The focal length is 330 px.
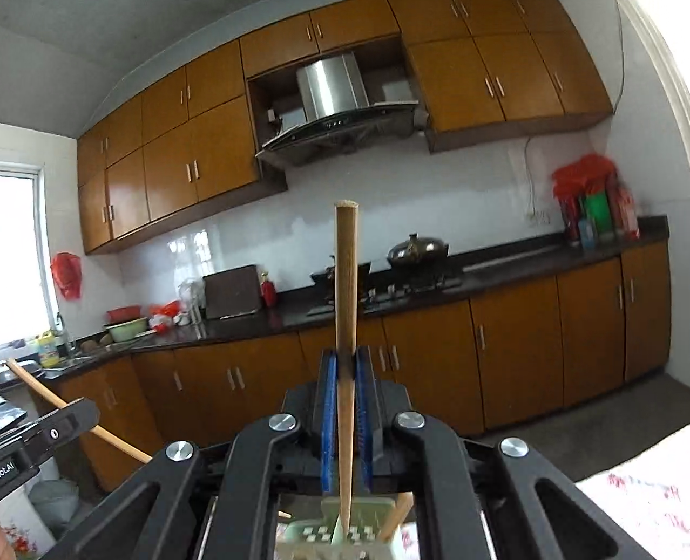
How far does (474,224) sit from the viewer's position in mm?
1803

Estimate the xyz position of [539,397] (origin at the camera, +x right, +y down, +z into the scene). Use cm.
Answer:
(90.0, 55.1, 129.3)

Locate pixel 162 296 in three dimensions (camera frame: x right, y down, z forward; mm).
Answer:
(-1394, 136, 2274)

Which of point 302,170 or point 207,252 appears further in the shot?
point 207,252

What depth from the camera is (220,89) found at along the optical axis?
63.62 inches

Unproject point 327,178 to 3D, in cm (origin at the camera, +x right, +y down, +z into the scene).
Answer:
(-10.3, -61.1, 194.2)

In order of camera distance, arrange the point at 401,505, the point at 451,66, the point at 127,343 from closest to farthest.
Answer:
the point at 401,505 → the point at 451,66 → the point at 127,343

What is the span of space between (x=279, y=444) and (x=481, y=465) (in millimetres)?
47

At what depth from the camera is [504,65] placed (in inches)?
52.20

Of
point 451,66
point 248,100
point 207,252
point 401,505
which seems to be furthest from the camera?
point 207,252

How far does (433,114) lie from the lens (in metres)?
1.434

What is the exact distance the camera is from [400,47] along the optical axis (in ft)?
5.052

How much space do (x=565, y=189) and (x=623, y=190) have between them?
14.71 inches

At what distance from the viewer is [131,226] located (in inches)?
72.11

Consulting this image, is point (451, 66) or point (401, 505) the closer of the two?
point (401, 505)

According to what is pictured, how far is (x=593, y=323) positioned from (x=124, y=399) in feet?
8.215

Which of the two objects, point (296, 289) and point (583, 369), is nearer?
point (583, 369)

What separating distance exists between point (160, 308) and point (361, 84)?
6.560 ft

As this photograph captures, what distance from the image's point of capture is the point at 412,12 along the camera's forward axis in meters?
1.371

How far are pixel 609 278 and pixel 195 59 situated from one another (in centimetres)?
261.3

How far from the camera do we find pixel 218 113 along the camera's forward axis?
5.357ft

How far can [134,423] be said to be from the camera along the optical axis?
61.78 inches

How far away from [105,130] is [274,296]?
71.41 inches
